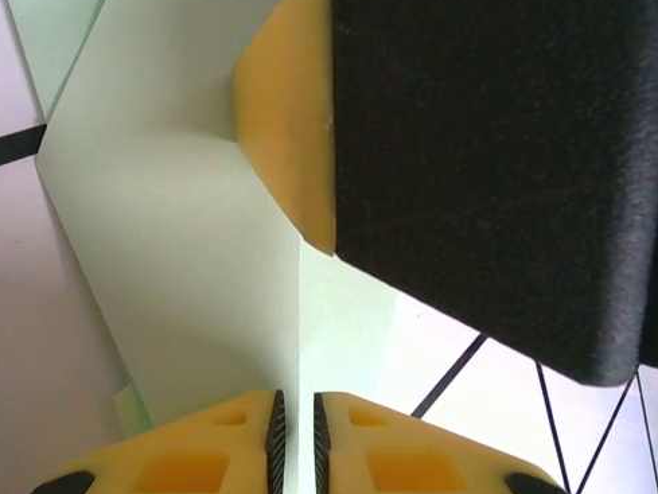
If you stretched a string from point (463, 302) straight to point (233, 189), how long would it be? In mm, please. I'd say 53 mm.
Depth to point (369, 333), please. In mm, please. About 138 mm from the camera.
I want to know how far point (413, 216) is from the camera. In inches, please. Maybe 2.5 in.
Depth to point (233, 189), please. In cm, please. Point (233, 189) sits about 10.0 cm away.
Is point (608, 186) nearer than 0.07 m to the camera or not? yes
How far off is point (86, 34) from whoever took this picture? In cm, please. 8.5 cm, roughly.
